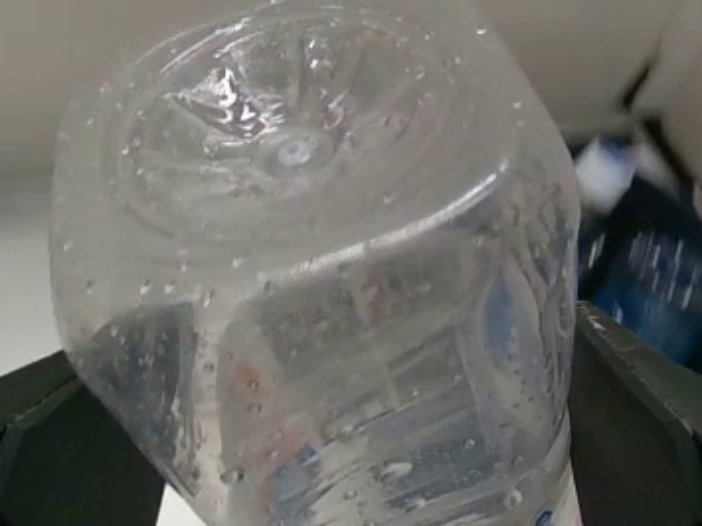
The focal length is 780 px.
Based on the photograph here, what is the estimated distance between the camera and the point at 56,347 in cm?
58.7

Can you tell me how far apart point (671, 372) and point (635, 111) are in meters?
0.83

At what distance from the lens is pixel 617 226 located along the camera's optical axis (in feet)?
1.51

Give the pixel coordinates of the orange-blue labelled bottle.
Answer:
(317, 321)

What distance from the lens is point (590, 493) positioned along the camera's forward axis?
12.4 centimetres

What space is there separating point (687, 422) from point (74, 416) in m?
0.07

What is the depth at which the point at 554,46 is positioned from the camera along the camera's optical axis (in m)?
0.73

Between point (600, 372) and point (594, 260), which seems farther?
point (594, 260)

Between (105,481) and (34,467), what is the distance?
0.02 m

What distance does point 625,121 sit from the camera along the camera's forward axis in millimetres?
833

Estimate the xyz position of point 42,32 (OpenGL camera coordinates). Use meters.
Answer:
(-0.211, 0.158, -0.538)

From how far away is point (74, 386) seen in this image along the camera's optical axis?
0.10 metres

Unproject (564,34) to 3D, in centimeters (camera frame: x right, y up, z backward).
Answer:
(20.3, 21.7, -71.7)

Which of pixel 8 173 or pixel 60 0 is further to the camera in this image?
pixel 8 173

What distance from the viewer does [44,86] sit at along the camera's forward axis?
22.81 inches

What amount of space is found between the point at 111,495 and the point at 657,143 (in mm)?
860

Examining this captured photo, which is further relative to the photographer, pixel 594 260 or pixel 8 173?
pixel 8 173

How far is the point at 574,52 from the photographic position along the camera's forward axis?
74.7 centimetres
